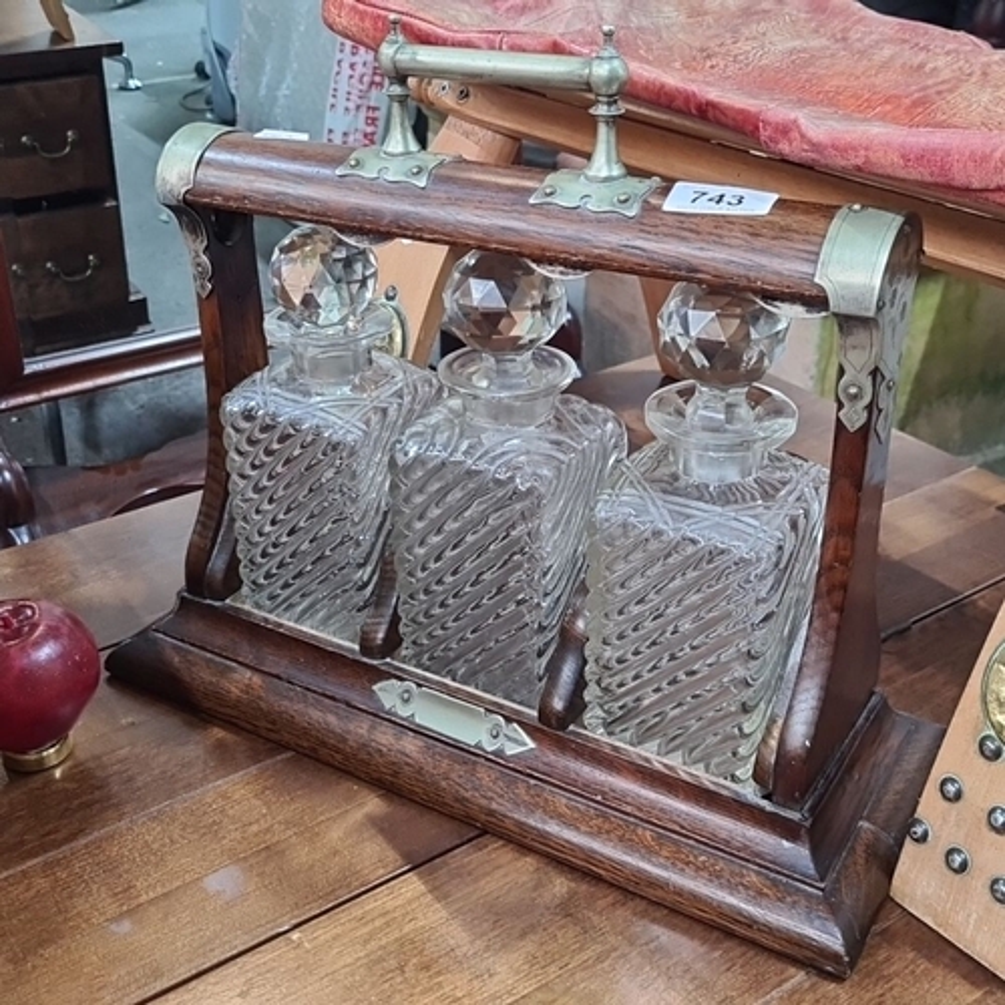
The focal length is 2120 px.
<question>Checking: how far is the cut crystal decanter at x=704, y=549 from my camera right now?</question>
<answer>That's 94 centimetres.</answer>
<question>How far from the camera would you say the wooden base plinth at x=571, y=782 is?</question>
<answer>98 centimetres or so.</answer>
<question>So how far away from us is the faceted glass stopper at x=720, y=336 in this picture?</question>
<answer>Approximately 92 centimetres.</answer>
